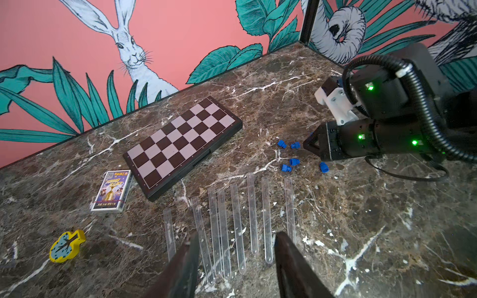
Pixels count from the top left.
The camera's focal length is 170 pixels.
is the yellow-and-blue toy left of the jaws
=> Yes
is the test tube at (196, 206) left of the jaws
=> Yes
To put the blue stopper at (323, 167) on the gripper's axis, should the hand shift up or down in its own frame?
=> Down
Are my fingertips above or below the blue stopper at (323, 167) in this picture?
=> Below
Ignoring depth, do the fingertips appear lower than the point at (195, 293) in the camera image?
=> No
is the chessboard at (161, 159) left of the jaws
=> Yes
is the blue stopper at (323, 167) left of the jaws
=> No
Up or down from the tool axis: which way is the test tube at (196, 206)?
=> Down
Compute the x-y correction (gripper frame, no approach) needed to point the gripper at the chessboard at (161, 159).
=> 6.8 inches left, then 4.8 inches down
